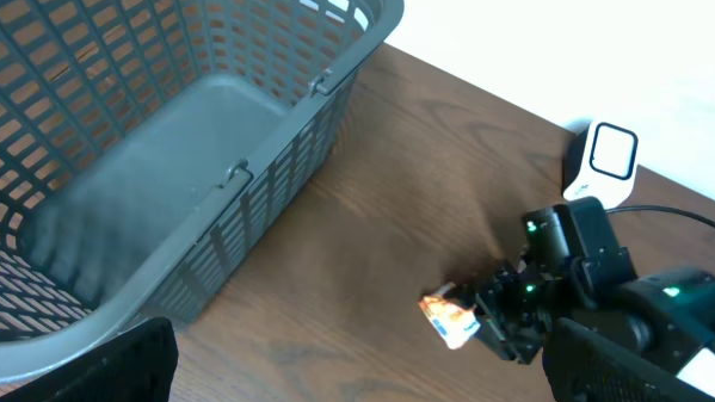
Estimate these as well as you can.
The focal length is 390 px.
<question>Camera-wise, the surface at (258, 263) or the surface at (412, 69), which is closer?</question>
<answer>The surface at (258, 263).</answer>
<question>I'm checking: the surface at (492, 259) further than 32 centimeters from the camera?</question>
<answer>Yes.</answer>
<question>As seen in the photo, which lies farther from the camera: the surface at (513, 61) or the surface at (43, 309)?</question>
<answer>The surface at (513, 61).</answer>
